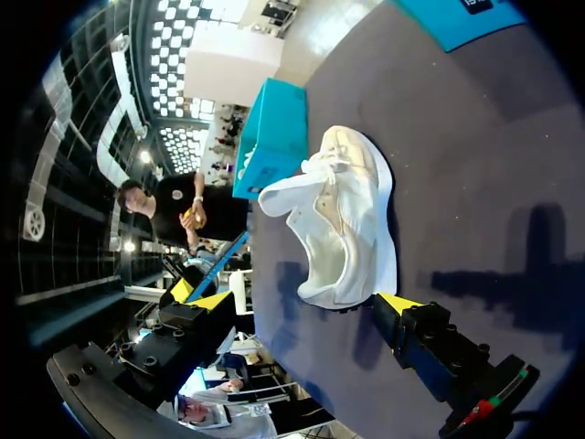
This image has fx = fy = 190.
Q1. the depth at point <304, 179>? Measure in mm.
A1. Close to 216 mm.

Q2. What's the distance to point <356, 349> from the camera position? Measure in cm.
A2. Maybe 27.1 cm.

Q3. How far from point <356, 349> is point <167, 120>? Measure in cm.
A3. Estimated: 875.0 cm.

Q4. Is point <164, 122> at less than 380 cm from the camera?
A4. no

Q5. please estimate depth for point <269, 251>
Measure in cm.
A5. Maybe 70.5 cm.

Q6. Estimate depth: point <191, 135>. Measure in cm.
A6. It's 613.3 cm away.

